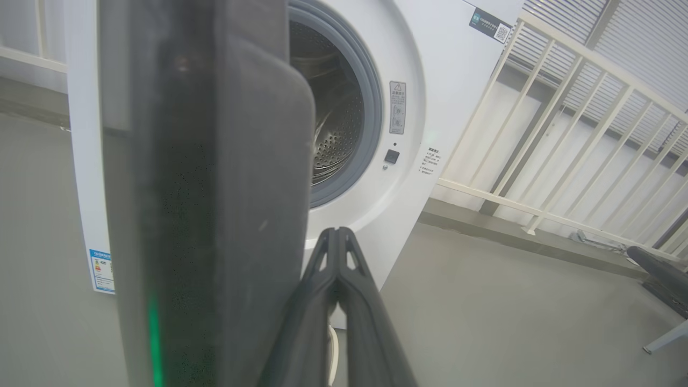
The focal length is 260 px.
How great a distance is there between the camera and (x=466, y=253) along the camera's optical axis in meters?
1.305

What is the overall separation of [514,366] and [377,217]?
666 millimetres

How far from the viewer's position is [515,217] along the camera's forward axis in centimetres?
174.6

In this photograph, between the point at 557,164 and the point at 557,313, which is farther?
the point at 557,164

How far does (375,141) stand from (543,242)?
5.311 ft

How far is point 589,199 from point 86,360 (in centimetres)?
233.7

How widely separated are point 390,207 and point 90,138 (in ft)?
1.639

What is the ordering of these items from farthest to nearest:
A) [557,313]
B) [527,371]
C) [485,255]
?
[485,255] > [557,313] > [527,371]

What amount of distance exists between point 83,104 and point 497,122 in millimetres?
1621

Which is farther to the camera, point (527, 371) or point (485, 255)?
point (485, 255)

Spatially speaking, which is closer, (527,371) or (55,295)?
(55,295)

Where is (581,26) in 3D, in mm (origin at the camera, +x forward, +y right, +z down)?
(1092, 1047, -805)

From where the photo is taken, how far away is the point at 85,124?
0.377m

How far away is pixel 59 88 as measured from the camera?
113.7cm

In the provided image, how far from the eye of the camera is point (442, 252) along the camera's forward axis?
123.4 centimetres

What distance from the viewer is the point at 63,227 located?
66.1 centimetres

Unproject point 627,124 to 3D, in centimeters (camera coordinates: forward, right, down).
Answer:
(136.8, 156.0, -46.4)

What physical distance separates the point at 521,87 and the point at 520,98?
0.054 m

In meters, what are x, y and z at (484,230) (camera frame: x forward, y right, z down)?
(1.519, 0.814, 0.128)

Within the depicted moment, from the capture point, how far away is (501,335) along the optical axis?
2.814ft

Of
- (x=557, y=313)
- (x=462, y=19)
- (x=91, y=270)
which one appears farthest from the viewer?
(x=557, y=313)

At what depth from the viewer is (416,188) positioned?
1.595 feet

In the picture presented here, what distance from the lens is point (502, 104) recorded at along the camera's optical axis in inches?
53.52
